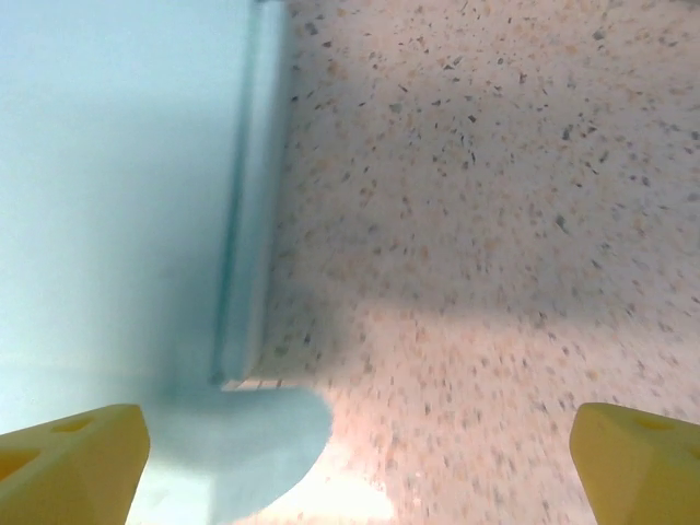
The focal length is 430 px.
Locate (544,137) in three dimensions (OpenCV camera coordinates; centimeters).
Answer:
(6.9, -4.7, 15.3)

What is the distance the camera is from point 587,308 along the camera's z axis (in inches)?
6.14

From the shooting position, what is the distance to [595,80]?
0.153 meters

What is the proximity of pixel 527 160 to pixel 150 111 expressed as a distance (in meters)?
0.133

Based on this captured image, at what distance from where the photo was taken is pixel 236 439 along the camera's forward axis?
14.6 centimetres

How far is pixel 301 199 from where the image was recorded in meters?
0.151

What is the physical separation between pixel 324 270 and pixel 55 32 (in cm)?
12.2

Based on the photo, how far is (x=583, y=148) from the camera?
0.504 ft

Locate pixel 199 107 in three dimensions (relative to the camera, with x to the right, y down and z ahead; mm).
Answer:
(-52, -54, 145)

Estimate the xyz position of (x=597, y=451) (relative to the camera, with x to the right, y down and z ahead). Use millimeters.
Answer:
(49, 37, 84)

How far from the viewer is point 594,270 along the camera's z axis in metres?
0.155

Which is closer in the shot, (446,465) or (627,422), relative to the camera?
(627,422)

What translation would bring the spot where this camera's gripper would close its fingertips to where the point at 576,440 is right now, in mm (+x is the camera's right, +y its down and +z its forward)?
(48, 3, -1)

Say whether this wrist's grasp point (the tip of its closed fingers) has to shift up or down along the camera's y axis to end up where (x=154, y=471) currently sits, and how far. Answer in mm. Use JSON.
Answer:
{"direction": "down", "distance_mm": 34}

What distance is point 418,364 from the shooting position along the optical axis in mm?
155

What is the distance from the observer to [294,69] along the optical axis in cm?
14.9

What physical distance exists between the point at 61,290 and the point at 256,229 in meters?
0.069

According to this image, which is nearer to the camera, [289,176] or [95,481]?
[95,481]

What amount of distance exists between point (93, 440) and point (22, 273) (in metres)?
0.098

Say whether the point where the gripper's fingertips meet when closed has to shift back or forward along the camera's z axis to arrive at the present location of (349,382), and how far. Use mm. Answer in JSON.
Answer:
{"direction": "forward", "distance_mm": 61}

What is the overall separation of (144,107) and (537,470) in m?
0.191

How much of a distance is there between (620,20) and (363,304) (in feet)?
0.451

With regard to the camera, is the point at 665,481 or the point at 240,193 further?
the point at 240,193

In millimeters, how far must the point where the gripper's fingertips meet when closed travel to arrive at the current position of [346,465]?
73

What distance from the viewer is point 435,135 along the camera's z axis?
0.498 feet
